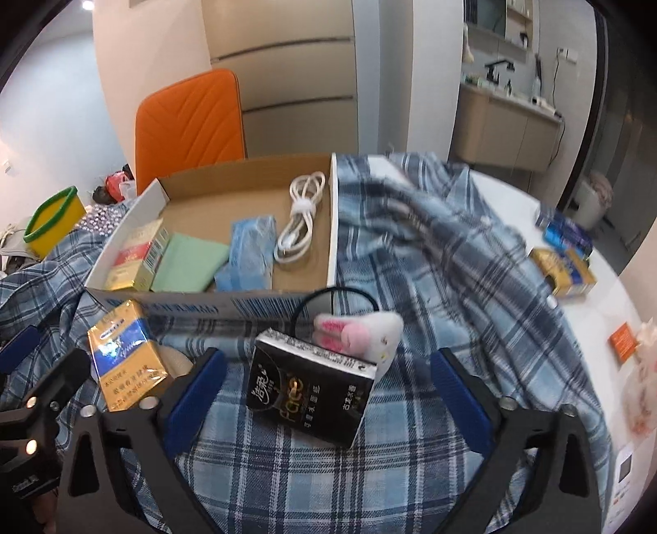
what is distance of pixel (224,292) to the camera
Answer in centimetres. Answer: ~14.7 cm
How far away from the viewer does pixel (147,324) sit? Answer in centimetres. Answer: ~14.3 cm
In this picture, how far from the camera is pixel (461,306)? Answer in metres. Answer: ~0.171 m
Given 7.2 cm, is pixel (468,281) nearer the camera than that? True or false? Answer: False
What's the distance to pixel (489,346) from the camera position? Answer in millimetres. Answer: ~142 mm
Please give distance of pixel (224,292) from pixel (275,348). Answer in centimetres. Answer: ~5.3 cm
